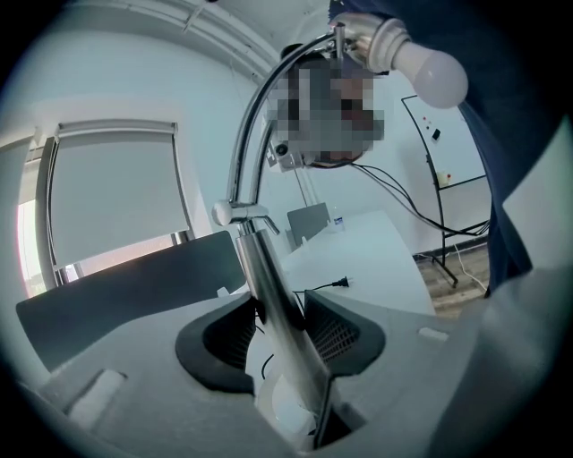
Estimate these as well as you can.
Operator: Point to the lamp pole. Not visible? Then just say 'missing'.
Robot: [260, 268]
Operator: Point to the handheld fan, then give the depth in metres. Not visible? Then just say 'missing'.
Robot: missing
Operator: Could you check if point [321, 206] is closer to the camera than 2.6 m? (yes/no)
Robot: yes
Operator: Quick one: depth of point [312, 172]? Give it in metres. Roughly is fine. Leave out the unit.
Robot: 1.50
